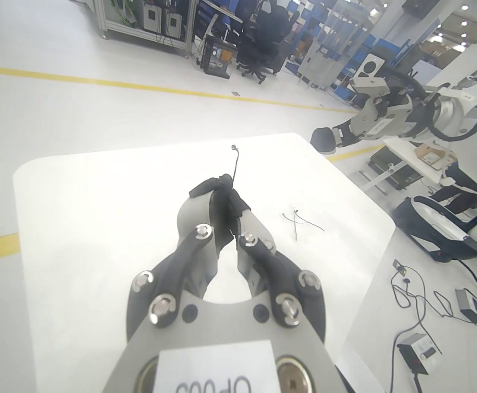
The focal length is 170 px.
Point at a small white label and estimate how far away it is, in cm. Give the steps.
Position in the image: (240, 367)
Endpoints: (157, 366), (275, 366)
Size in the image = 275 − 157 = 118 px
Physical size ≈ 3.4 cm
Depth = focal length × physical size ÷ size in the image = 170 × 3.4 ÷ 118 = 4.9 cm
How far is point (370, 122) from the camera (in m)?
0.275
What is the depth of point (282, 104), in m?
3.194
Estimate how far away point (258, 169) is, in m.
0.562
